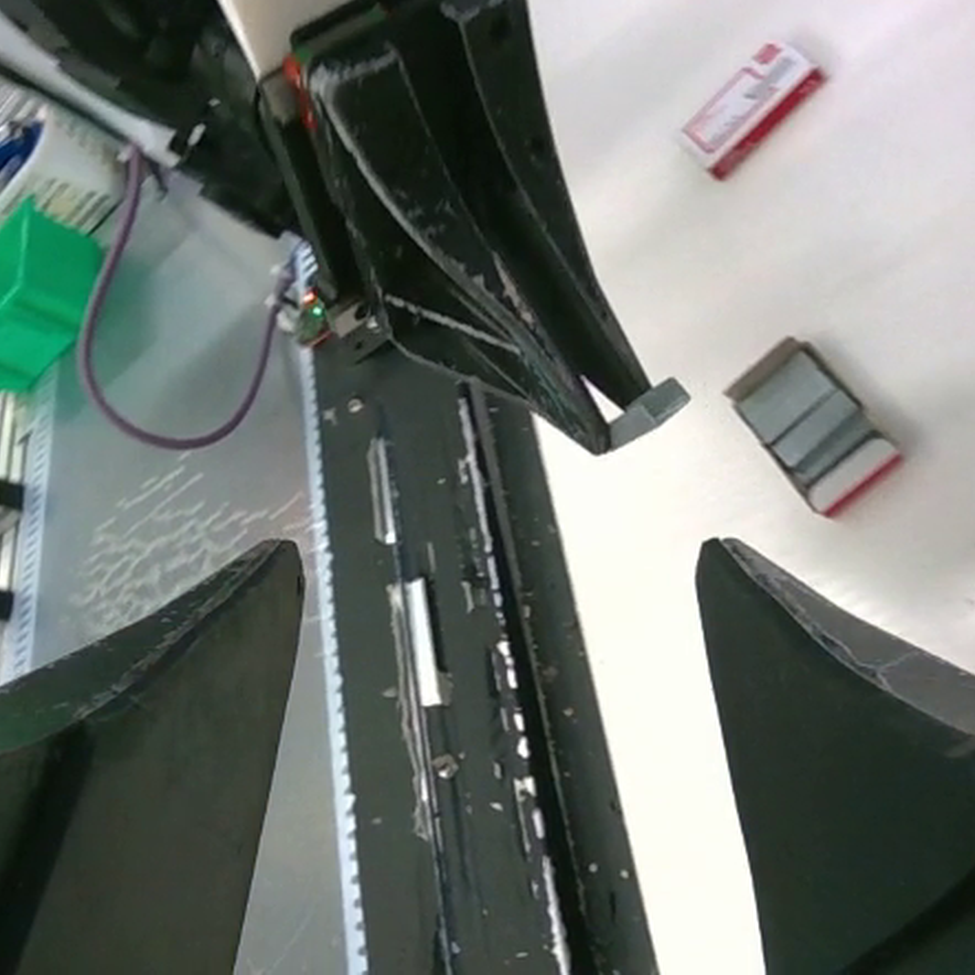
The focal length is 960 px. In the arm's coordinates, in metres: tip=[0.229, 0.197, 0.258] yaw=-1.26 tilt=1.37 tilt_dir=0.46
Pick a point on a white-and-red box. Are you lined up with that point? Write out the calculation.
White-and-red box: pixel (775, 82)
Where the gripper would land if lowered vertically: (938, 736)
Error right in the image: about -0.015 m
Error up in the image: about 0.304 m
Image right, in the arm's axes = (cos(yaw), sin(yaw)) = (cos(-1.26), sin(-1.26)) = (0.306, -0.952)
Image up, in the arm's axes = (-sin(yaw), cos(yaw)) = (0.952, 0.306)
Move = error right * image right + error up * image up = -0.015 * (0.306, -0.952) + 0.304 * (0.952, 0.306) = (0.285, 0.107) m
New position = tip + move = (0.229, 0.197) + (0.285, 0.107) = (0.514, 0.304) m
Length of the move = sqrt(0.285^2 + 0.107^2) = 0.304 m
Lined up (within 0.02 m)? 0.304 >= 0.02, so no
